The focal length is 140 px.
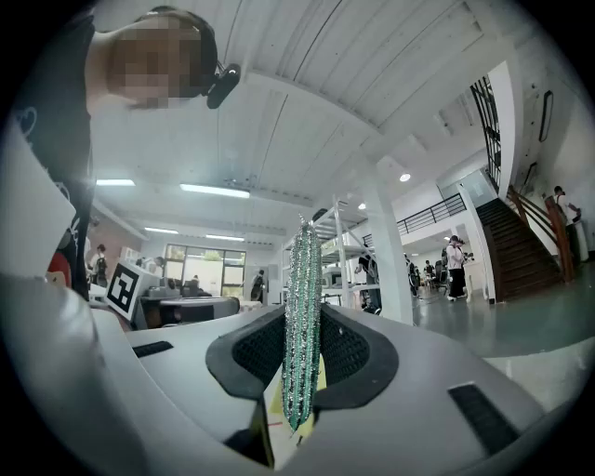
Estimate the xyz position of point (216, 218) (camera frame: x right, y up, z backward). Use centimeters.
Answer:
(-253.5, 54.6, -363.8)

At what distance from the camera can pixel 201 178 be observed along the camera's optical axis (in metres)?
2.153

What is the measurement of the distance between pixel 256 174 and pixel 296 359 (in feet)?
8.579

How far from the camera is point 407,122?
3.741 feet

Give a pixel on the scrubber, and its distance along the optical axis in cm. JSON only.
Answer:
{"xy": [302, 316], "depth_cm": 7.9}

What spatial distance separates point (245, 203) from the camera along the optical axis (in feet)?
10.202

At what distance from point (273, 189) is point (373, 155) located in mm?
1854

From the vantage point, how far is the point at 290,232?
4484mm

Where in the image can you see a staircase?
[526,243]

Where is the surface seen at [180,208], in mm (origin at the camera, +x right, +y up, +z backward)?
(-3285, 753, -2993)

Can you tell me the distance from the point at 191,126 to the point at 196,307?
231.4cm

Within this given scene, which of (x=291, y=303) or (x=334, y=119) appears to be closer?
(x=291, y=303)

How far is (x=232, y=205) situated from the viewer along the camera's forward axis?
317.0 centimetres

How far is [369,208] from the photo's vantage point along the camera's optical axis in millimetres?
1578

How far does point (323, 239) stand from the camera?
2439mm

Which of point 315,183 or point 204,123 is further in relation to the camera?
point 315,183

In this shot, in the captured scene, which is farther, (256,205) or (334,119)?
(256,205)

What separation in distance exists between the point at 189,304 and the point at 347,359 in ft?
0.549

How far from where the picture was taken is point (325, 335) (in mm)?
82
